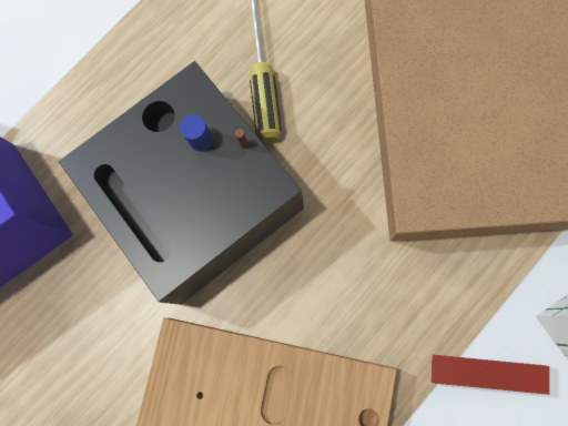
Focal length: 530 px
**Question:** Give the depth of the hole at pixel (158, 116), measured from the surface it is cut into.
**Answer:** 0.8 inches

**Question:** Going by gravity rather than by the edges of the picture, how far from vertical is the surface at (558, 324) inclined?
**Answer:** 0°

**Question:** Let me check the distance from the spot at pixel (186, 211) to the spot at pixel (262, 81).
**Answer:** 4.5 inches

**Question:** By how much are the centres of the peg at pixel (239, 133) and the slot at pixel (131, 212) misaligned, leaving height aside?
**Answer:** 3.1 inches

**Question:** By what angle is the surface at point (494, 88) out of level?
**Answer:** 0°

